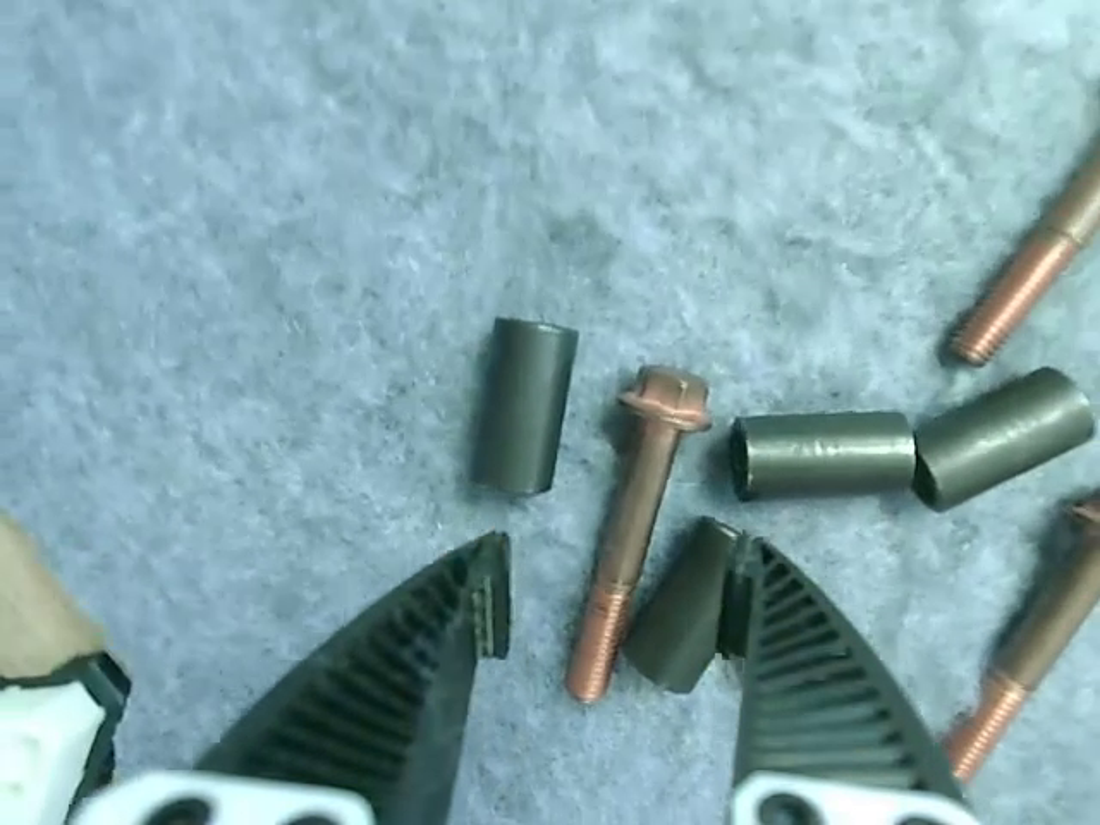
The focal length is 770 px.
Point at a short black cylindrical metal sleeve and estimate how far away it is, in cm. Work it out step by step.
Position in the image: (1033, 420)
Endpoints: (978, 397), (1015, 474)
Apparent size = sqrt((1015 - 978)^2 + (474 - 397)^2) = 85 px
True size: about 1.7 cm
Distance from the camera = focal length * true size / apparent size = 770 * 1.7 / 85 = 15.4 cm
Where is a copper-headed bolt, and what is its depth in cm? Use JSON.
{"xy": [666, 396], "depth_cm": 15.4}
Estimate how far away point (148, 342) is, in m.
0.168
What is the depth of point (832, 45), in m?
0.159
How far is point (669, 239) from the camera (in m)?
0.164
